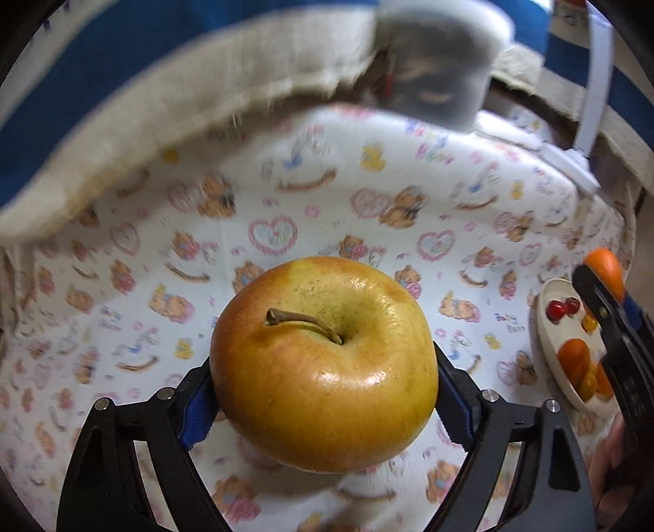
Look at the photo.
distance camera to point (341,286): 3.5 inches.
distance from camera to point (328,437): 2.4 inches.
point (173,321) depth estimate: 7.2 inches.
